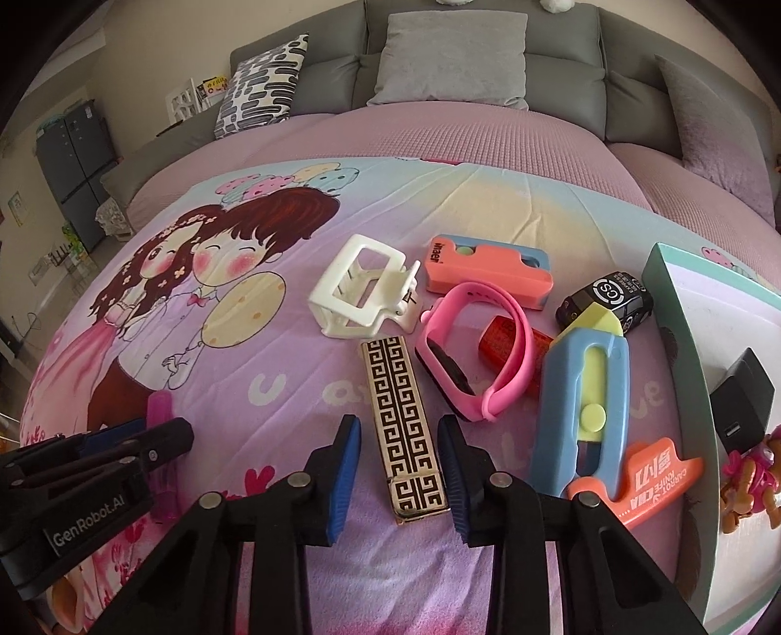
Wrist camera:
Question: Of the black toy car seen at (616, 292) and the gold patterned box seen at (416, 486), which lies nearer to the camera?
Answer: The gold patterned box.

Question: Set the gripper width for the gold patterned box seen at (416, 486): how wide is it?
Answer: 20mm.

Question: Estimate how far the gold patterned box seen at (416, 486) lies from the black toy car seen at (616, 292) in the physical scene.
Answer: 131mm.

